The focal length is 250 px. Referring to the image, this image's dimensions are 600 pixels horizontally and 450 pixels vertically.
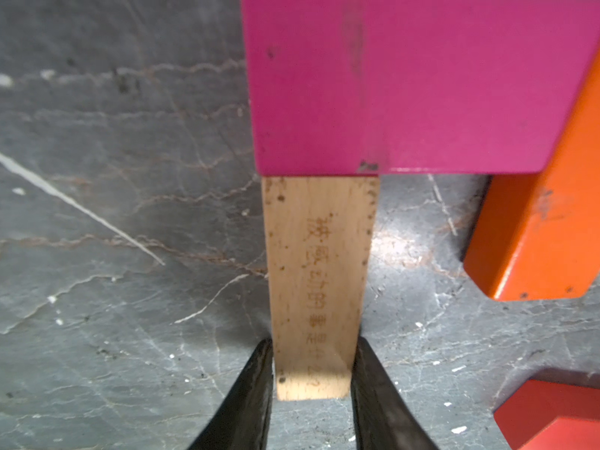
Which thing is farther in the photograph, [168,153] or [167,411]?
[167,411]

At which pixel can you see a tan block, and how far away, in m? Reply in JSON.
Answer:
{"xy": [316, 273], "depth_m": 0.062}

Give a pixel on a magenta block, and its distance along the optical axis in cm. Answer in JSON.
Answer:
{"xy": [400, 86], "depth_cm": 4.2}

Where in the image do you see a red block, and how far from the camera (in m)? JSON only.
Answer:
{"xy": [574, 421], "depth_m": 0.102}

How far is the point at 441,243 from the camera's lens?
0.248ft

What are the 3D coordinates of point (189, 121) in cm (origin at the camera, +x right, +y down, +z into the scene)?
(-2.5, -2.3, 5.8)

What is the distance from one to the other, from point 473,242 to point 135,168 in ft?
0.309

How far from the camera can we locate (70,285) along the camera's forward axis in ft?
0.265

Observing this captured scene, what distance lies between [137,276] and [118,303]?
1.4cm

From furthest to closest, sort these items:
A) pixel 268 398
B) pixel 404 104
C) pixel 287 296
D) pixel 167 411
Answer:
pixel 167 411 > pixel 268 398 > pixel 287 296 > pixel 404 104

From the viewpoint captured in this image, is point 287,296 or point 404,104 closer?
point 404,104

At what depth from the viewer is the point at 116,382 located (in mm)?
104

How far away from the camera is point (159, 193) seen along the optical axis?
0.067 m

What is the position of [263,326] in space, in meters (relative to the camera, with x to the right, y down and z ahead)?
(-0.013, 0.033, 0.091)

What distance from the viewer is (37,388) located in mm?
104

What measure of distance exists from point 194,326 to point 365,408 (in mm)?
60

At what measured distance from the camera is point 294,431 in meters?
0.126

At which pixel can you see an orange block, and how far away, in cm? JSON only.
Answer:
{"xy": [559, 187], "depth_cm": 5.2}

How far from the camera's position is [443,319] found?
3.61 inches

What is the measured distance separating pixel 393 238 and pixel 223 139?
0.054 meters

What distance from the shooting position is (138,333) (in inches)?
3.59
